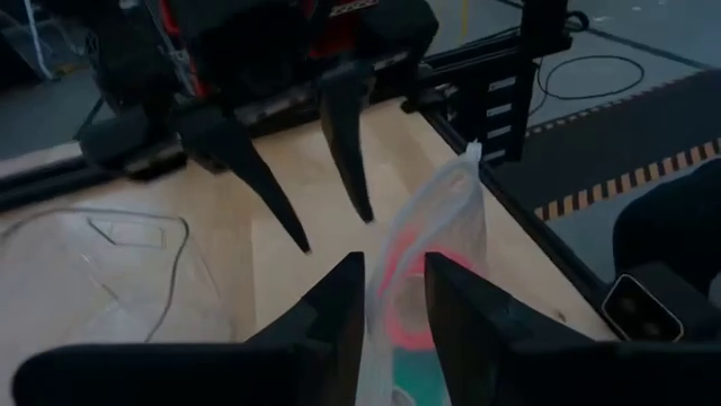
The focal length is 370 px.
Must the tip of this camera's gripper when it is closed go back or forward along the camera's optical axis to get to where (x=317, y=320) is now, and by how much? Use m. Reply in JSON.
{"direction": "back", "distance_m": 0.045}

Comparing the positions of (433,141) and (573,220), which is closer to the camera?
(433,141)

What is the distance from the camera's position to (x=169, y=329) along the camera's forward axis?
0.31 m

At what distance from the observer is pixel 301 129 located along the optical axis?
53.3cm

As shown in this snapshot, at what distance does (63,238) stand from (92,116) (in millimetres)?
3000

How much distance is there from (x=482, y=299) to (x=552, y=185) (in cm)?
152.1

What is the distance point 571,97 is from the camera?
6.105ft

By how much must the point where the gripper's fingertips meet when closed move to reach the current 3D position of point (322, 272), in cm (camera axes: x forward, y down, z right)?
(22.1, 4.1, -4.6)

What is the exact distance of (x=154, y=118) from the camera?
170 millimetres

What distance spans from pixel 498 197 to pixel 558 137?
1.51 meters

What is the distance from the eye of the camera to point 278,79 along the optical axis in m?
0.18

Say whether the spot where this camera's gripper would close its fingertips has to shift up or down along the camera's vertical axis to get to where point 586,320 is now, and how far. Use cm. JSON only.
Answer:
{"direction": "down", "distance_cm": 6.2}

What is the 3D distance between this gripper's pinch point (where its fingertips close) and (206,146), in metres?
0.11

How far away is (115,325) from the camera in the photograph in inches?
12.87

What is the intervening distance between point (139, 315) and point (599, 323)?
14.93 inches

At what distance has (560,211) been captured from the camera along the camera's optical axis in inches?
51.52

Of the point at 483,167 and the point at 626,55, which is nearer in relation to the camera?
the point at 483,167

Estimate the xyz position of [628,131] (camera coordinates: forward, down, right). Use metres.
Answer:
(1.577, -0.326, 1.157)

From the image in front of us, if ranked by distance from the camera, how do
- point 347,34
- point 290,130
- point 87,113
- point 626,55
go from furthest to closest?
point 87,113, point 626,55, point 290,130, point 347,34

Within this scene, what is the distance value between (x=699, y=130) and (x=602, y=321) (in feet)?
5.90

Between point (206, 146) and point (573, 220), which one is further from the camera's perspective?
point (573, 220)

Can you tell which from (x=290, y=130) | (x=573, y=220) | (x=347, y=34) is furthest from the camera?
(x=573, y=220)

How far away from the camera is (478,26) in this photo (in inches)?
107.42

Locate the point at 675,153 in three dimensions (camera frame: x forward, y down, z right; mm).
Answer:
(1426, -206, 1234)

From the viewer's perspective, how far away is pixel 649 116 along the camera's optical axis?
5.325 feet

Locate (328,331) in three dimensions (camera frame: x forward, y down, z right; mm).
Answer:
(61, 21, -6)

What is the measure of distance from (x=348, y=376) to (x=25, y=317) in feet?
1.44
